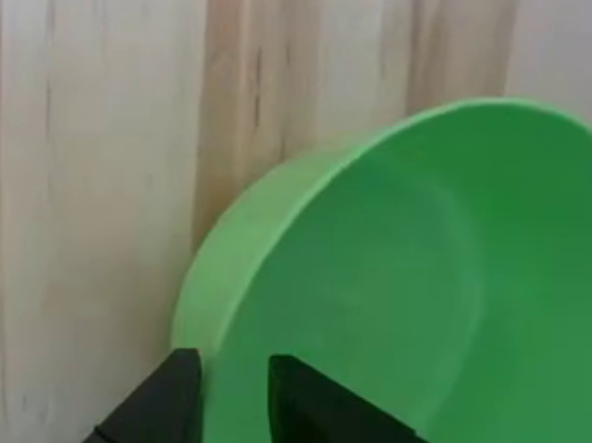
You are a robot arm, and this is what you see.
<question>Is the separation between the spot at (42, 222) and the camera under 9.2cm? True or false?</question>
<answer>False.</answer>
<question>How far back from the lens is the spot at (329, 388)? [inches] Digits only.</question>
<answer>3.6</answer>
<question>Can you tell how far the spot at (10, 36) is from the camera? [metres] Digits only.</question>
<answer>0.121</answer>
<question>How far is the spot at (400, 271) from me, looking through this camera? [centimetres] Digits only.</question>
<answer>17.6</answer>
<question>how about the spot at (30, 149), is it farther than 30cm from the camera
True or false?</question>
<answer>False.</answer>
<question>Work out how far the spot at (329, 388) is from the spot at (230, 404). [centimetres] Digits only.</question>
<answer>6.6</answer>
